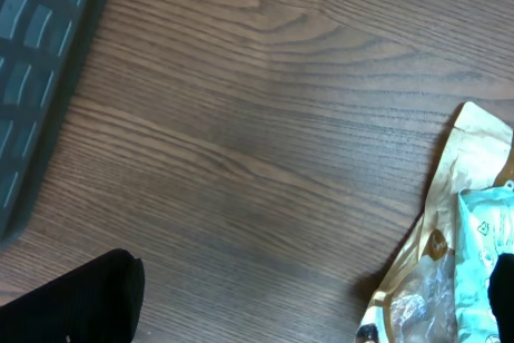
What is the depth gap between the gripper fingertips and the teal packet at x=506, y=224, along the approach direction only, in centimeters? Approx. 11.9 centimeters.
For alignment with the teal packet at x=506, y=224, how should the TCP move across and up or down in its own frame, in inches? 5.2 inches right, 3.1 inches down.
